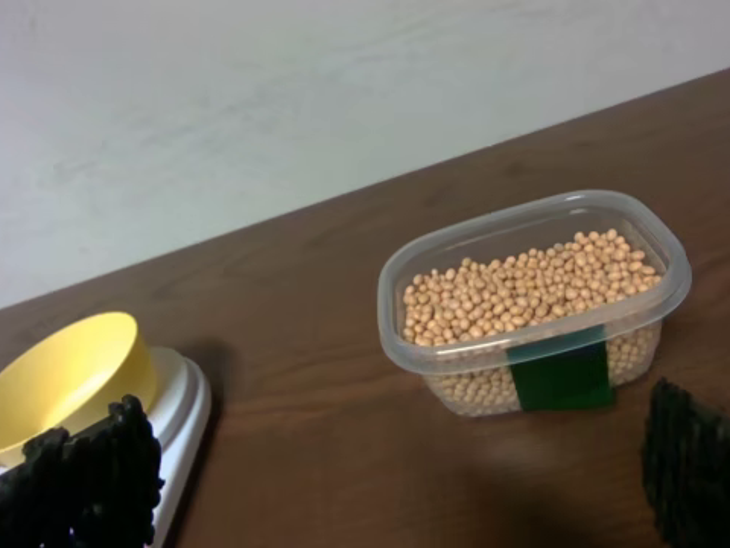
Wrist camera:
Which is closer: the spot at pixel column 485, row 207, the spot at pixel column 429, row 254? spot at pixel column 429, row 254
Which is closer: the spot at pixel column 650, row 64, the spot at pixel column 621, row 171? spot at pixel column 621, row 171
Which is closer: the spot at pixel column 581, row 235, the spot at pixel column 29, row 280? spot at pixel column 581, row 235
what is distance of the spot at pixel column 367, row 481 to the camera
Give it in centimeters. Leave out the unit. 28.0
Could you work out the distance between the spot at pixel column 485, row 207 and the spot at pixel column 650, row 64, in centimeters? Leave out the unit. 27.3
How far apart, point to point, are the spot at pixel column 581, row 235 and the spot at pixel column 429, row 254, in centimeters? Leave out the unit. 9.5
